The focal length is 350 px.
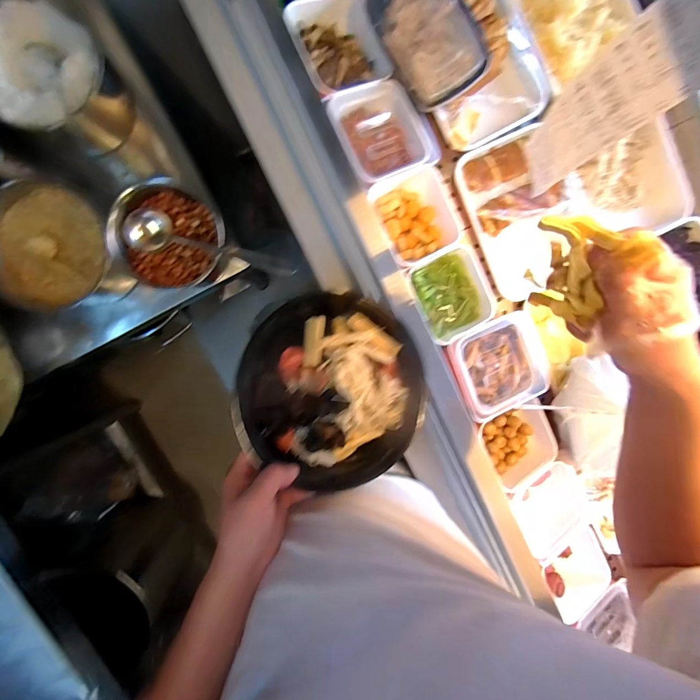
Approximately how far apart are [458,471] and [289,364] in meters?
0.325

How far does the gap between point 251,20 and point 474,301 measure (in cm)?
54.7

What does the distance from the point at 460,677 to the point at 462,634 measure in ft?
0.085

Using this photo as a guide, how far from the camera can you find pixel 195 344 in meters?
1.469

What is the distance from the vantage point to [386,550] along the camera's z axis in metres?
0.323

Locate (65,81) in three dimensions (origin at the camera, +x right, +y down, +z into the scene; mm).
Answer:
(-406, -383, 498)

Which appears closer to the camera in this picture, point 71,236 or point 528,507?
point 71,236

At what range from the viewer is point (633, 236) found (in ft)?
0.917

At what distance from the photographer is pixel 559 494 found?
2.302ft

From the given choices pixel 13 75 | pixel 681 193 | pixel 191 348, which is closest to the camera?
pixel 13 75

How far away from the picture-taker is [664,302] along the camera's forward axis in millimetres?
277

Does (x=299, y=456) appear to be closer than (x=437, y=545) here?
No

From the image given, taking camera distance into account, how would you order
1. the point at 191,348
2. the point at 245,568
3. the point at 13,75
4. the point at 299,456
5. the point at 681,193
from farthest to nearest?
the point at 191,348 > the point at 681,193 > the point at 13,75 > the point at 299,456 > the point at 245,568

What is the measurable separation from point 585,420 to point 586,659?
520 mm

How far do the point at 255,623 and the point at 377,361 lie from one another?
0.300 m

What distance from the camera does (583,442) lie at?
2.132 feet

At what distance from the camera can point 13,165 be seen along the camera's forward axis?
1.738ft

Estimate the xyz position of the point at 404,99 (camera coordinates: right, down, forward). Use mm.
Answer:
(97, -443, 617)

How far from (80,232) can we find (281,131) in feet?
1.158

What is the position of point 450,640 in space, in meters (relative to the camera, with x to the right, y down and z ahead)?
(0.072, 0.208, 0.250)

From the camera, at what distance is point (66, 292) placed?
0.551m

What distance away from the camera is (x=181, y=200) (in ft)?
1.748

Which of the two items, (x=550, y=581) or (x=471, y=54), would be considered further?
(x=550, y=581)
